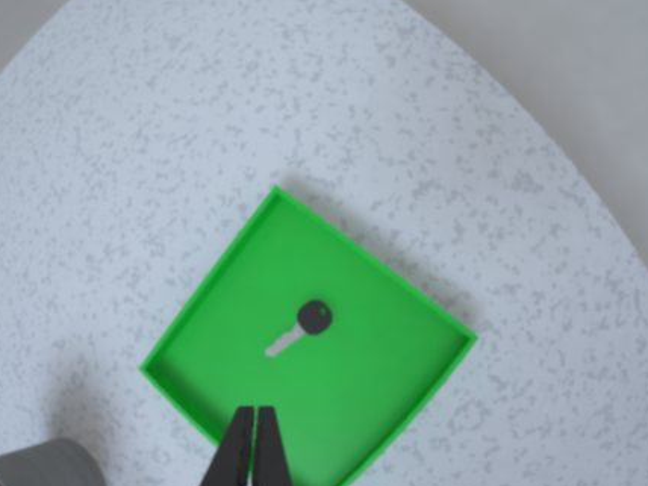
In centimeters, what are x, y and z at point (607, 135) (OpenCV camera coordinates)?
(34.6, -12.3, 37.7)

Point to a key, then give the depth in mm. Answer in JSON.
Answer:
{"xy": [305, 324], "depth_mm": 219}

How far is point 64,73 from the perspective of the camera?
29.0cm

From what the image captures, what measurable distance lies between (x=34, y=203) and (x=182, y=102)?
0.16 meters

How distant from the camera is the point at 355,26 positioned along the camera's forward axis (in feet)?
0.82

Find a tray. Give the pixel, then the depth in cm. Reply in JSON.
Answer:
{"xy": [317, 376], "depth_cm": 21.6}

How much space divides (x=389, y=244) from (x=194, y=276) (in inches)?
4.83

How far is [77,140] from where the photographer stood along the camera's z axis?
0.895ft

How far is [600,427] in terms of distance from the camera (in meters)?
0.19

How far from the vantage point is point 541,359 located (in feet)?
0.66

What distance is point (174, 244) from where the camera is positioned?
9.62 inches

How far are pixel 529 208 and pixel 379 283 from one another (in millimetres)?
102

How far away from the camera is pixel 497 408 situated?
20.1cm

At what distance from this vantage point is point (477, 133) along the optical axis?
0.740ft

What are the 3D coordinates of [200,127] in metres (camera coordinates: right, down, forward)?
(-0.085, -0.080, 0.254)
